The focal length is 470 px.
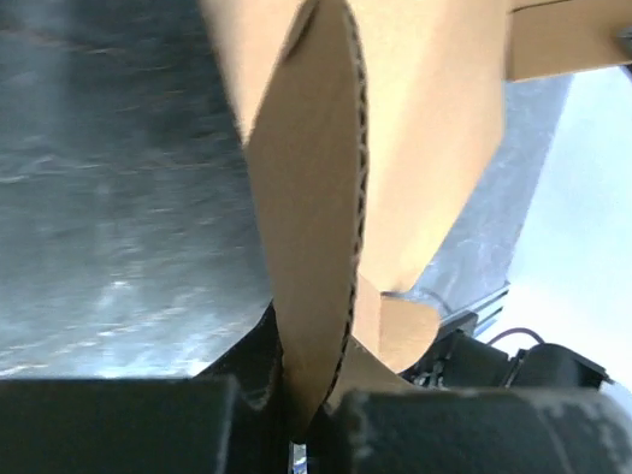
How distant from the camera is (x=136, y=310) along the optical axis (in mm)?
167

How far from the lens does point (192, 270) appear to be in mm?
183

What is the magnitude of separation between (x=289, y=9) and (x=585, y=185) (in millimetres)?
664

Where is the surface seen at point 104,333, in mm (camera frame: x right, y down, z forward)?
(-72, 33, 158)

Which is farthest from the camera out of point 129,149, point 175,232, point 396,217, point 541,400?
point 396,217

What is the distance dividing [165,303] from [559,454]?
0.536 feet

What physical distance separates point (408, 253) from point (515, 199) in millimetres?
324

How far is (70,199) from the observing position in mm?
134

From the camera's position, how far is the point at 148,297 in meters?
0.169

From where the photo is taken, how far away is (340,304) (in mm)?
71

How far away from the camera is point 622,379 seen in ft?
2.310

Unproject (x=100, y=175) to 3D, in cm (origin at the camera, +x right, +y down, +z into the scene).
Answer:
(-6.5, -1.9, 14.0)

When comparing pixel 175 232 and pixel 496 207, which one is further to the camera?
pixel 496 207

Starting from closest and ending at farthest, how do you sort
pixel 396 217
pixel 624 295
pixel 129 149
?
pixel 129 149
pixel 396 217
pixel 624 295

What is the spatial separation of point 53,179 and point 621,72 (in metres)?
0.768

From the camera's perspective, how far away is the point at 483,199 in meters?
0.490

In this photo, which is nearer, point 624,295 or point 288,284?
point 288,284

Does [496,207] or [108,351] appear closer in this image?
[108,351]

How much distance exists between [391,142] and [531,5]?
0.170 metres

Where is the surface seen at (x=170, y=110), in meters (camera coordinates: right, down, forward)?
(-0.047, -0.041, 0.152)

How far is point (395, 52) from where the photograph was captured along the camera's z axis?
24.3 centimetres

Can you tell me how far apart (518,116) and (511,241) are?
0.237 metres

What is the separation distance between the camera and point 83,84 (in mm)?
127
